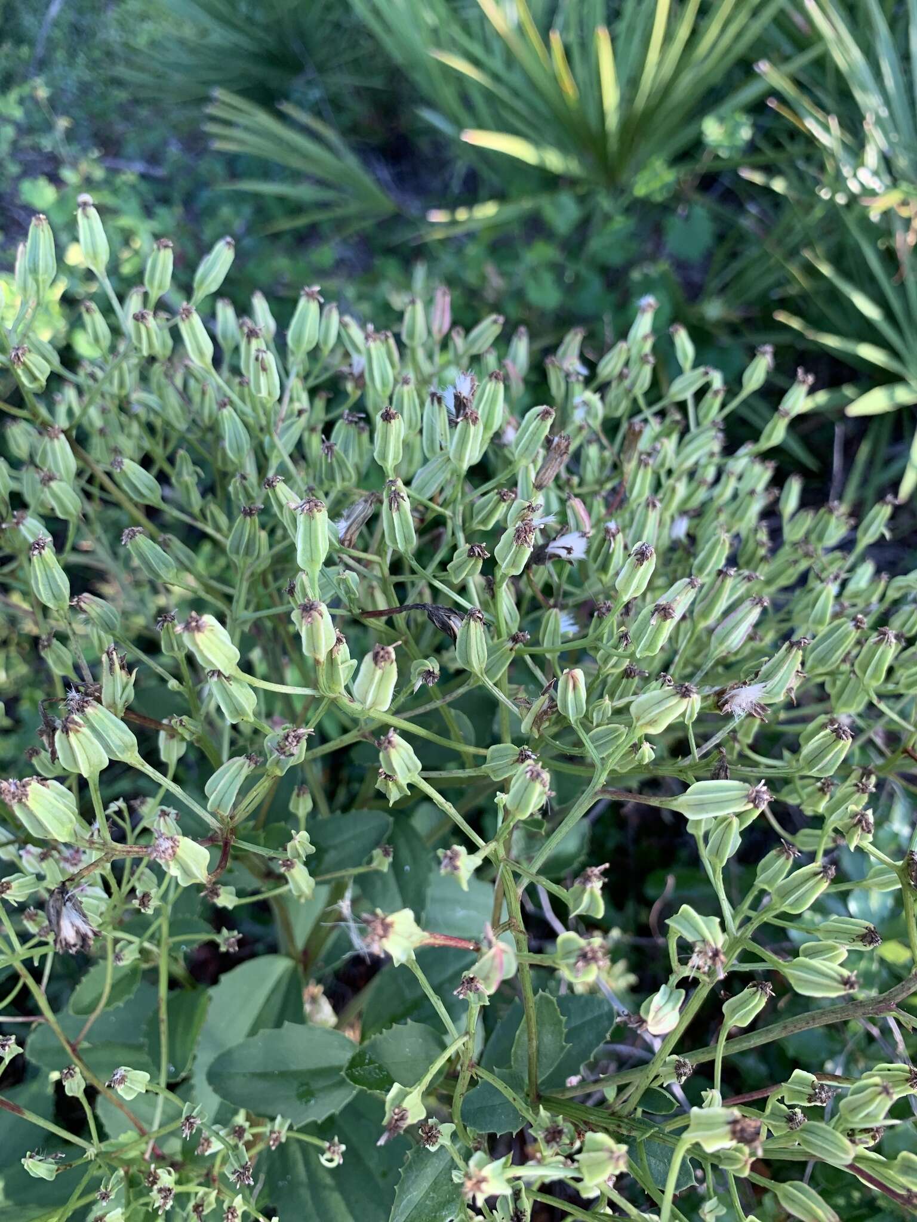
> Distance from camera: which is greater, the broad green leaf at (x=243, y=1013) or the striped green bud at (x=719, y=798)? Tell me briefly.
The broad green leaf, I'd say.
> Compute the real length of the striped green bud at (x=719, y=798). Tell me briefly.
close to 0.5 inches
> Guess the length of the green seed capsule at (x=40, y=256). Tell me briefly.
About 0.5 inches, I think.
